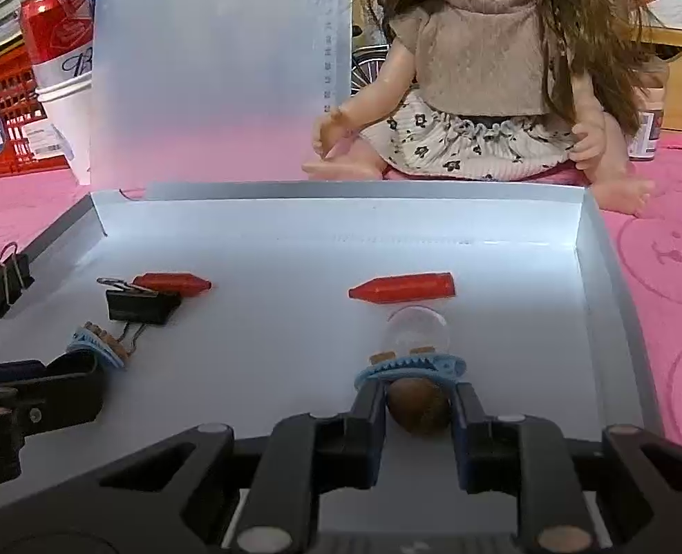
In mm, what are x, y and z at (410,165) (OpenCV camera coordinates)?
(45, -74, 334)

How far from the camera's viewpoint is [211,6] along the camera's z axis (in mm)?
350

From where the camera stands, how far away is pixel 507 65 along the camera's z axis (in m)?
0.284

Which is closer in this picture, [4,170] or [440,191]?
[440,191]

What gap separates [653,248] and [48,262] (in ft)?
1.122

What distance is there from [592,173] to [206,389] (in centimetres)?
23.5

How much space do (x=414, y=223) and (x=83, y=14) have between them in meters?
0.336

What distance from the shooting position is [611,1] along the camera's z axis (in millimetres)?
252

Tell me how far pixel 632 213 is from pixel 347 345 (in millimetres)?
182

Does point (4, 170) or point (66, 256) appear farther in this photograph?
point (4, 170)

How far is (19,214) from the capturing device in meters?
0.405

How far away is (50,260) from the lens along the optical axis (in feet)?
0.905

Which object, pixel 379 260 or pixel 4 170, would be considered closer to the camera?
pixel 379 260

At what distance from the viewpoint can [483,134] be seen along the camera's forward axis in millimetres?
317

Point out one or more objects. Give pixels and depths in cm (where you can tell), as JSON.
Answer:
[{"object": "black binder clip", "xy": [141, 306], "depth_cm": 23.2}, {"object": "brown nut", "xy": [419, 409], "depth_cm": 15.4}, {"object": "clear ball", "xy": [417, 328]}, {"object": "doll", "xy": [492, 57], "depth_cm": 28.6}, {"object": "tray", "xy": [616, 299], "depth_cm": 16.5}]

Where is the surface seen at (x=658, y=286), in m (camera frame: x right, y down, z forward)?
(0.148, 0.005, 0.209)

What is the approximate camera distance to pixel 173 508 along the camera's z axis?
0.063 meters

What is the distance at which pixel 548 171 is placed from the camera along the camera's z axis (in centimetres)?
31.3
